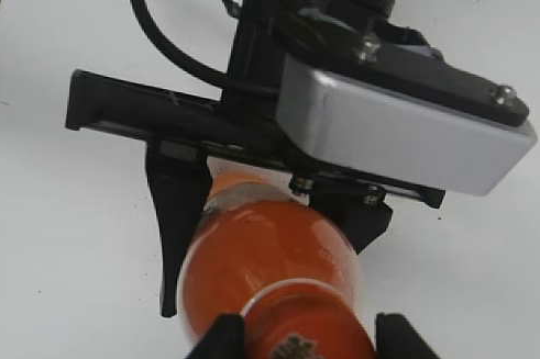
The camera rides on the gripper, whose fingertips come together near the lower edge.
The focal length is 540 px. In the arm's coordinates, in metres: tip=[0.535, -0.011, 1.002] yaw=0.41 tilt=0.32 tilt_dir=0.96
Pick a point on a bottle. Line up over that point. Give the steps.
Bottle: at (268, 260)
Where the gripper would land: (312, 356)
Gap right in the image ≈ -0.003 m
Gap up in the image ≈ 0.015 m
Image right, in the arm's axes = (cos(yaw), sin(yaw)) = (cos(0.41), sin(0.41)) = (0.917, 0.399)
Image up, in the arm's axes = (-sin(yaw), cos(yaw)) = (-0.399, 0.917)
Move = gap right × image right + gap up × image up = -0.003 × (0.917, 0.399) + 0.015 × (-0.399, 0.917) = (-0.009, 0.013) m
Target = tip + move = (0.535, -0.011) + (-0.009, 0.013) = (0.526, 0.002) m
Length of the move = √((-0.009)² + 0.013²) = 0.016 m
Already lined up (within 0.02 m)? 0.016 < 0.02, so yes
